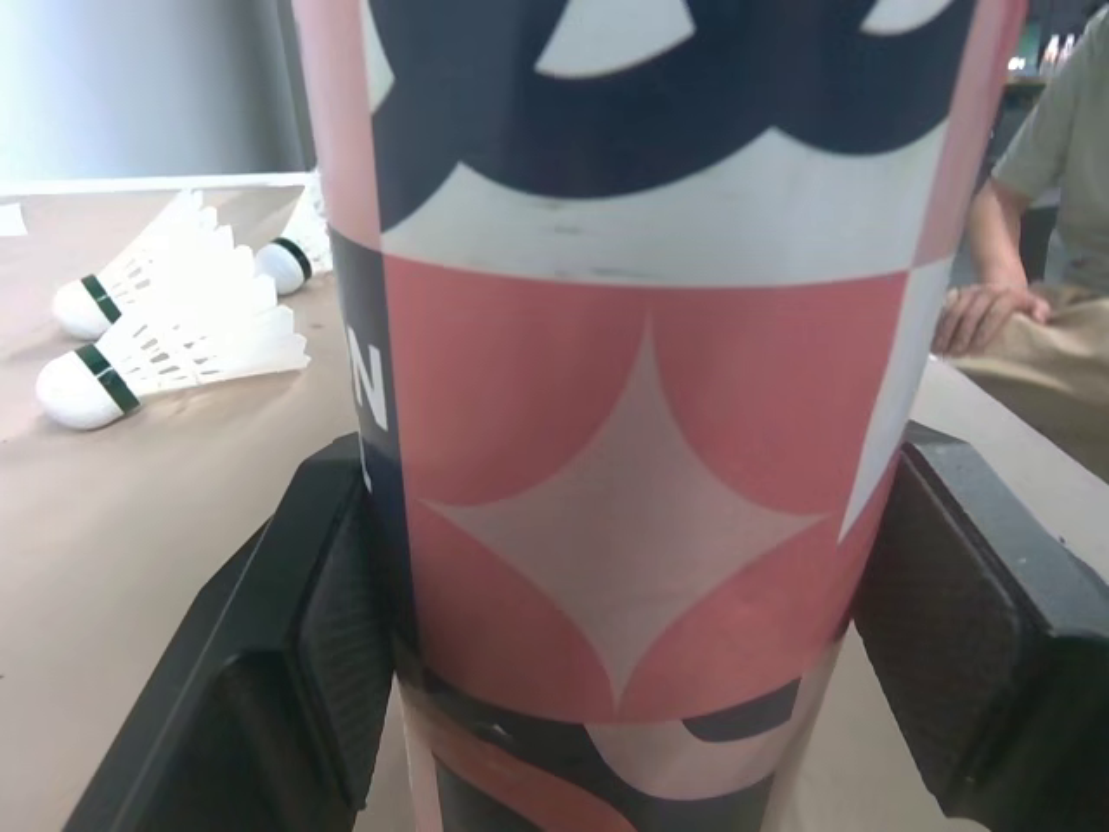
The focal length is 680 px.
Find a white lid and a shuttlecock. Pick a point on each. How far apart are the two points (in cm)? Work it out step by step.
White lid: at (75, 399), depth ≈ 21.7 cm
Shuttlecock: at (90, 304), depth ≈ 28.1 cm
Gap in the image plane ≈ 5.6 cm
Depth gap = 28.1 - 21.7 = 6.4 cm
Total distance = sqrt(gap in the image plane^2 + depth gap^2) = sqrt(5.6^2 + 6.4^2) = 8.5 cm
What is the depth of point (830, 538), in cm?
5.9
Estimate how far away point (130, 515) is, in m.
0.18
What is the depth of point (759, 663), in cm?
6.1
